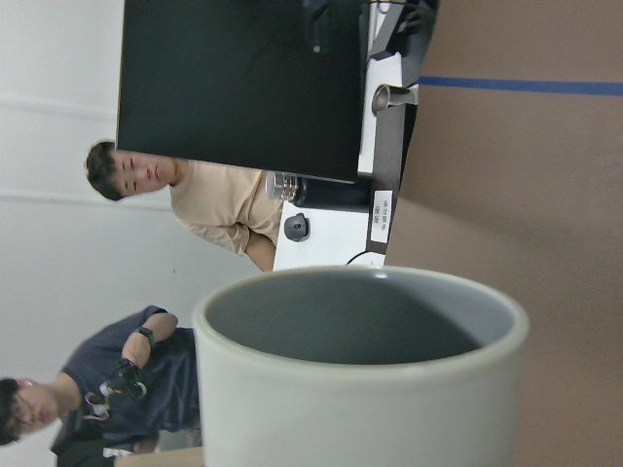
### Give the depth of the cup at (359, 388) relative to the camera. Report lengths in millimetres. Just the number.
81

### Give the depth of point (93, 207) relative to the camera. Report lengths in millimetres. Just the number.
2239

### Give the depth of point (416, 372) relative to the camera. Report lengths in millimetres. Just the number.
83

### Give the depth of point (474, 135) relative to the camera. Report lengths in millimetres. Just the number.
478

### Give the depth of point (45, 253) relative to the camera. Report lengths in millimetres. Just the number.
2206

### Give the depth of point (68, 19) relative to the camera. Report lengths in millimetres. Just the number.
1998

